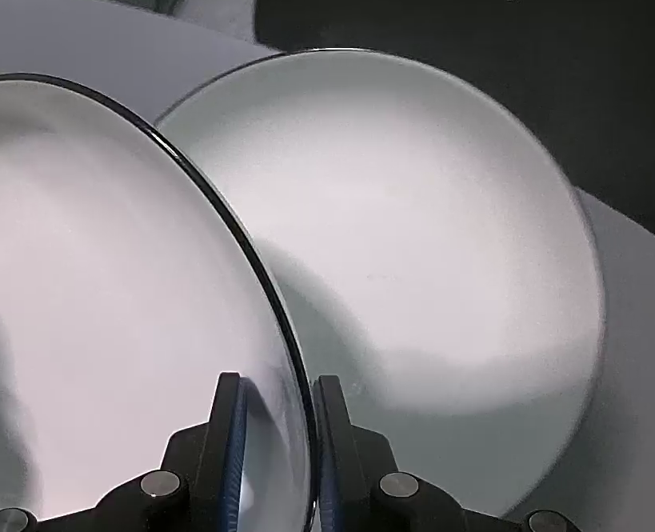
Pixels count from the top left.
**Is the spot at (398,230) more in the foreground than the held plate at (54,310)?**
no

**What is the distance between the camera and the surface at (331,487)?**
The range from the camera to the surface at (331,487) is 8.5 cm.

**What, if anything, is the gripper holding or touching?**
The gripper appears to be holding the dark-rimmed edge of the white plate on the left.

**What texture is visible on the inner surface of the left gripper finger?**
Fine ridges

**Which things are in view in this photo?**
Two round white plates, a black two-fingered gripper, a grey surface and a dark area are in view.

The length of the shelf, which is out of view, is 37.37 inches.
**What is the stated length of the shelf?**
37.37 inches

